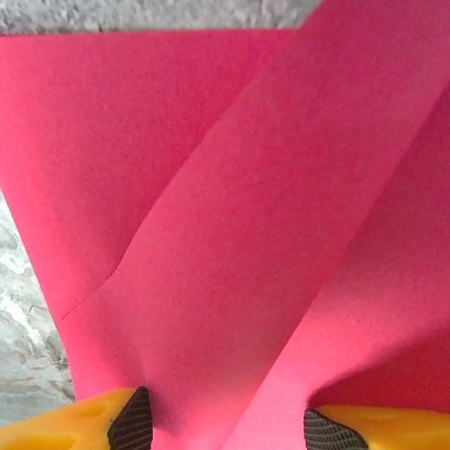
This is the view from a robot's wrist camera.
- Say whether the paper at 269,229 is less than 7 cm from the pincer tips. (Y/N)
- Y
